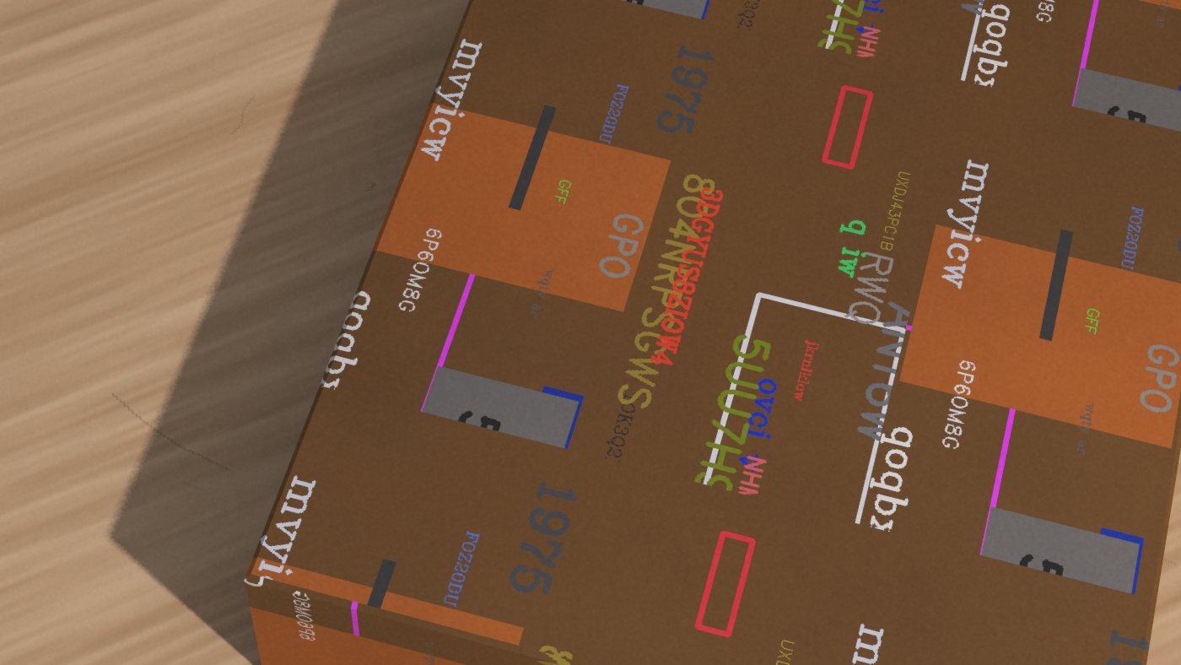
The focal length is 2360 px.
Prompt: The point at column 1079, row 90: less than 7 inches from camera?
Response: no

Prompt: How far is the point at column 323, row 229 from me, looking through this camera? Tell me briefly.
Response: The point at column 323, row 229 is at a depth of 15.8 inches.

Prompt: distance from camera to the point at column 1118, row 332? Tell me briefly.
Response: The point at column 1118, row 332 is at a depth of 14.0 inches.

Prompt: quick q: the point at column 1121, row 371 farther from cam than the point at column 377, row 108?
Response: no

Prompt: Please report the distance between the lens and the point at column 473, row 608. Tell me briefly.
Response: Looking through the camera, the point at column 473, row 608 is about 12.9 inches away.

